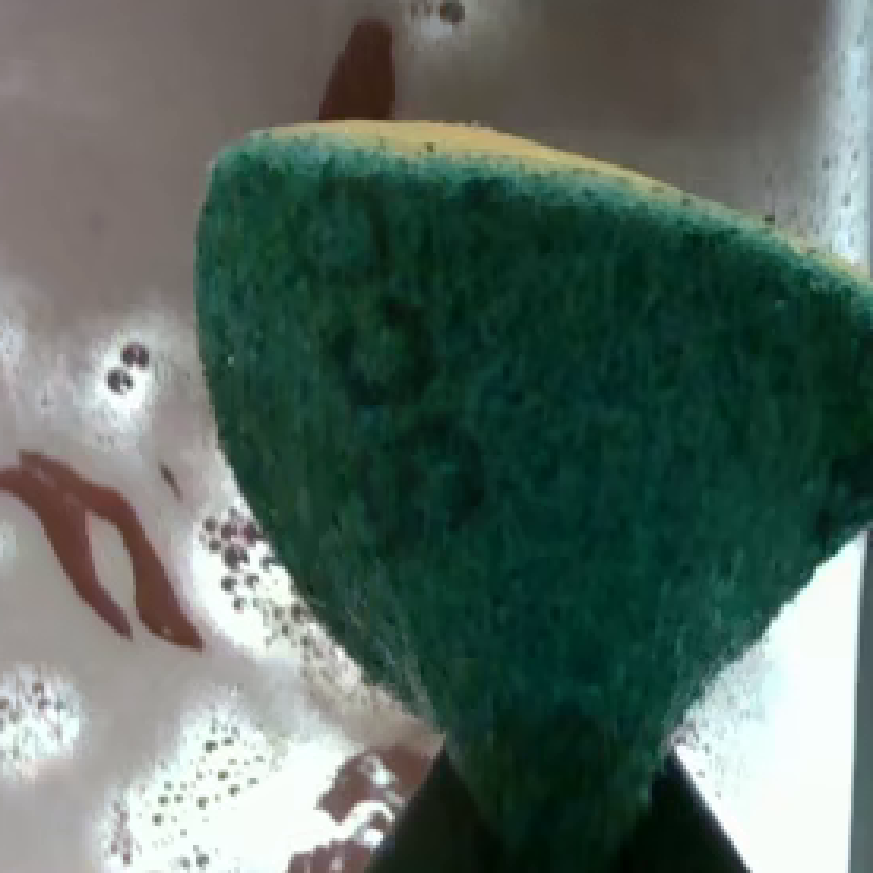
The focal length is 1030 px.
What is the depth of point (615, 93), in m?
0.152
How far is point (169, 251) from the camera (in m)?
0.151
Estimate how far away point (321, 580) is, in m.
0.085
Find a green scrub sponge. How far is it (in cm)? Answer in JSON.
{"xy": [548, 450], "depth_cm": 7.2}
